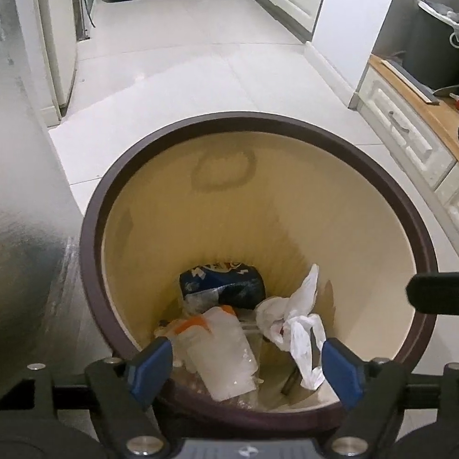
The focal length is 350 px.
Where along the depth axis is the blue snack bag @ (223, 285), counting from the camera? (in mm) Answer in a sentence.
From the viewpoint of this photo, the blue snack bag @ (223, 285) is 417mm away.
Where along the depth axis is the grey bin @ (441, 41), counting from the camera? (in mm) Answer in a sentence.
From the viewpoint of this photo, the grey bin @ (441, 41) is 793mm away.
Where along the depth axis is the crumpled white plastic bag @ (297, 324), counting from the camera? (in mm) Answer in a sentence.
From the viewpoint of this photo, the crumpled white plastic bag @ (297, 324) is 326mm away.
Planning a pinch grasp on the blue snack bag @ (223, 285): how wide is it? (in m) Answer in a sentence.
Measured across, the blue snack bag @ (223, 285) comes to 0.051m.
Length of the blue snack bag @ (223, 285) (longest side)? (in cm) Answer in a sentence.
Tip to tip, the blue snack bag @ (223, 285) measures about 10.5cm.
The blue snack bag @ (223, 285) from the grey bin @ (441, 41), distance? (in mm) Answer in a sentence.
The blue snack bag @ (223, 285) and the grey bin @ (441, 41) are 1033mm apart.
